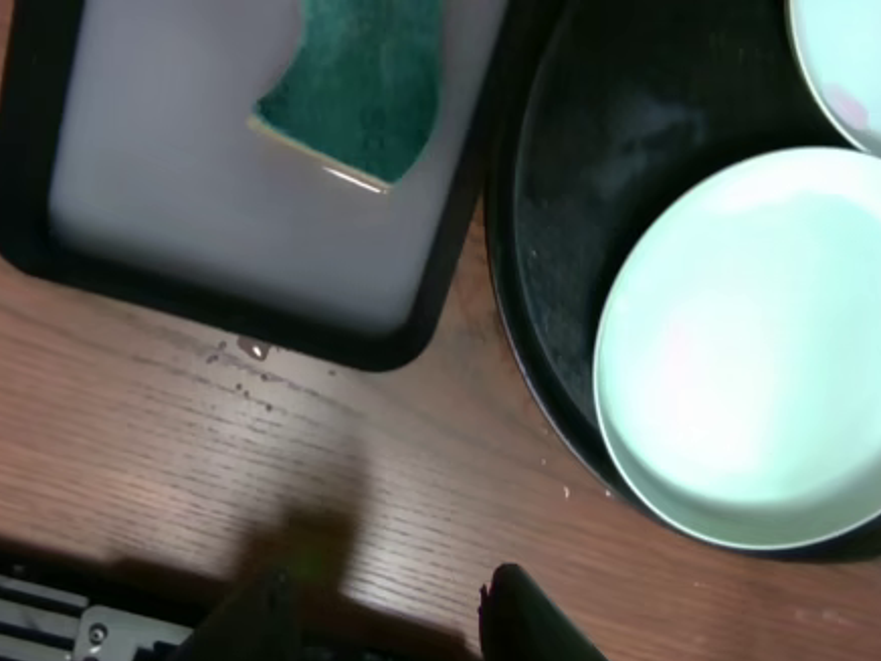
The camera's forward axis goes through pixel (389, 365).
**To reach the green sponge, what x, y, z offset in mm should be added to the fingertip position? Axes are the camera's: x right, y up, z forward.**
(-14, 136, 161)

